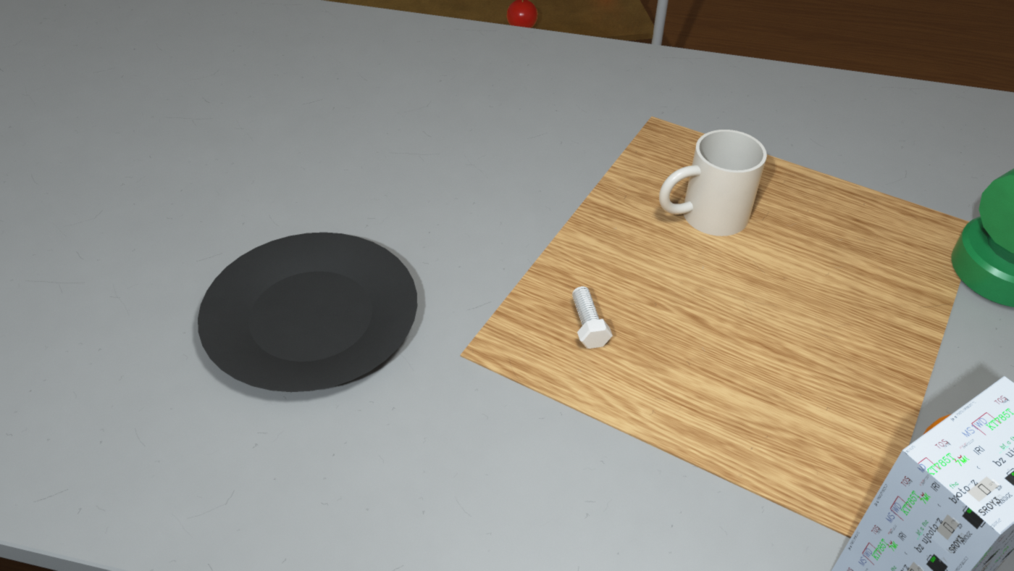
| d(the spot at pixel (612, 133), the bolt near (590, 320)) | 0.30 m |
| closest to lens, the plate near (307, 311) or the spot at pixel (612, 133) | the plate near (307, 311) |
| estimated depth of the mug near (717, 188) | 0.83 m |
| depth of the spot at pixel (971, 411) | 0.53 m |
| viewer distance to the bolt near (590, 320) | 0.77 m |
